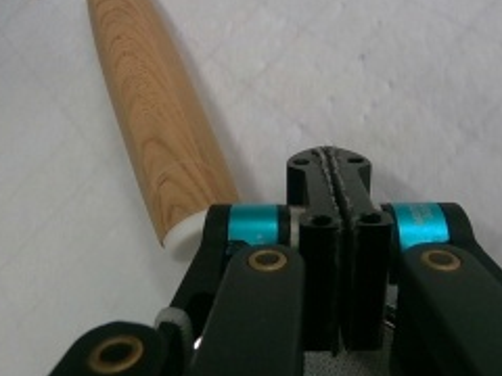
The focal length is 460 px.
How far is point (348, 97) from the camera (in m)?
0.12
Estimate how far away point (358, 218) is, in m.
0.07
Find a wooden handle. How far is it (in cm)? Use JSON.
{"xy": [185, 178], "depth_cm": 11.6}
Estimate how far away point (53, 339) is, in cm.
12.4
